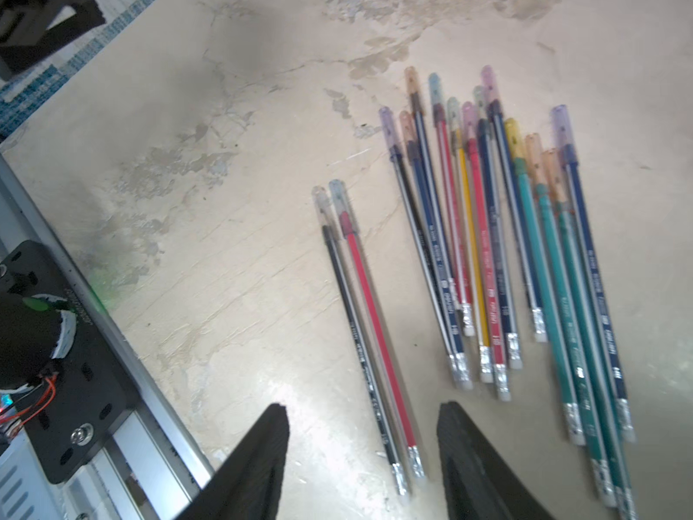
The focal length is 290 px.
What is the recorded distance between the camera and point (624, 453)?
0.149 m

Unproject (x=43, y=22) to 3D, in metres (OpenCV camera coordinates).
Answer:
(-0.171, -0.126, 0.176)

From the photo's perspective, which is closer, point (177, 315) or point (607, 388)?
point (607, 388)

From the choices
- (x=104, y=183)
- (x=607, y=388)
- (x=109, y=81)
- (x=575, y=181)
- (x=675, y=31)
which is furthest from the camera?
(x=109, y=81)

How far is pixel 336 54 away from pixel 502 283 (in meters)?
0.252

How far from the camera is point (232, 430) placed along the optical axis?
20.2 cm

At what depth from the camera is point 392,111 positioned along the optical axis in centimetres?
24.9

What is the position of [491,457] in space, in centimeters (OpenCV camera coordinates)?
(3.5, 4.4, 6.9)

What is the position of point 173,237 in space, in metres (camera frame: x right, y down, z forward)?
(-0.149, -0.019, 0.264)

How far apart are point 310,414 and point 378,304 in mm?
80

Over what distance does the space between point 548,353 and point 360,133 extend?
0.678 feet

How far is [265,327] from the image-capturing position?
218 mm

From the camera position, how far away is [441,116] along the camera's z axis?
9.05 inches

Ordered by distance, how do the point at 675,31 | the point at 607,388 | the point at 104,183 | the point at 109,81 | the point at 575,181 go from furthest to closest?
the point at 109,81
the point at 104,183
the point at 675,31
the point at 575,181
the point at 607,388

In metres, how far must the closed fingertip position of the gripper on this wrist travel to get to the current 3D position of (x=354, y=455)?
0.105

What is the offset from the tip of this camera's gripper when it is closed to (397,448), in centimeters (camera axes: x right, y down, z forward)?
(2.5, 5.6, 8.0)

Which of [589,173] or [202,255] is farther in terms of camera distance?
[202,255]

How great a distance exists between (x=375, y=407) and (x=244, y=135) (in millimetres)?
247

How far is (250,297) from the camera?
228 millimetres

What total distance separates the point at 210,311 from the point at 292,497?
132 mm

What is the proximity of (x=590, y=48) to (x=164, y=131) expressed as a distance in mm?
395

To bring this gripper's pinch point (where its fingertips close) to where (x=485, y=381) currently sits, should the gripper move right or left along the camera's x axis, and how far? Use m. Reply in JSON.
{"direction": "right", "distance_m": 0.077}

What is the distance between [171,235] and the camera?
10.42 inches

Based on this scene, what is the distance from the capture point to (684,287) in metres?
0.164

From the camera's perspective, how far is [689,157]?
0.602 feet

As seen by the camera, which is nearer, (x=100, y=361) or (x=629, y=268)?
(x=629, y=268)

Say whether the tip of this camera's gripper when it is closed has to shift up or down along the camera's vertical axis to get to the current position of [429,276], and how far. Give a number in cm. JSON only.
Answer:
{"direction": "up", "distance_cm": 4.0}
